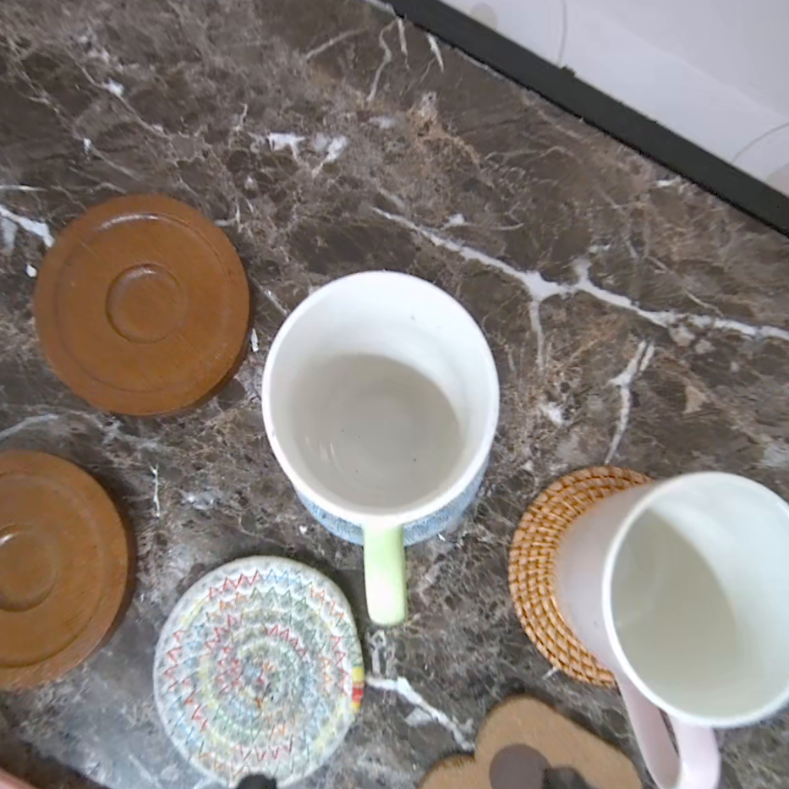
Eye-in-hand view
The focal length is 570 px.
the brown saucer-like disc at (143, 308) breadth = 11 cm.
